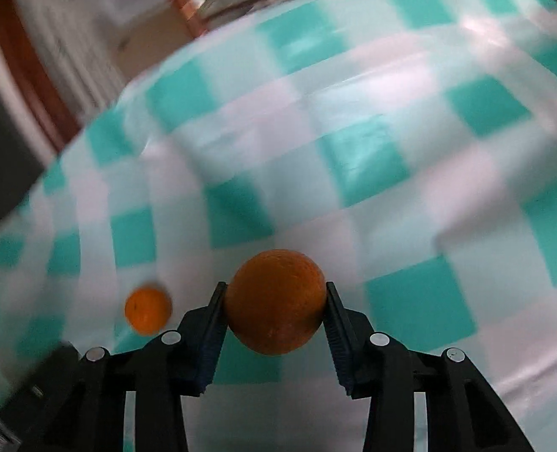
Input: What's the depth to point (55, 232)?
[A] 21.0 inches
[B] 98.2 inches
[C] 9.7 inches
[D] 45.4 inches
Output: [C] 9.7 inches
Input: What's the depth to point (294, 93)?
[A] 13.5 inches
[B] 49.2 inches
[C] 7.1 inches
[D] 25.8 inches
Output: [C] 7.1 inches
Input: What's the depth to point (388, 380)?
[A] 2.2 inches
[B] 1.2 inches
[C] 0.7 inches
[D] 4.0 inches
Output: [A] 2.2 inches
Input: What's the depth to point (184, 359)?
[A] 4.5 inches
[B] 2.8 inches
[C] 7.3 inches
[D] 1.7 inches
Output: [B] 2.8 inches
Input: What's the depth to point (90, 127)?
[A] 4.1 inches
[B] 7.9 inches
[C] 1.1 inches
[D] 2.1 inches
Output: [B] 7.9 inches
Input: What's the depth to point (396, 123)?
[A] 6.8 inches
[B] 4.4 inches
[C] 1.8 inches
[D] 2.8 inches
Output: [A] 6.8 inches
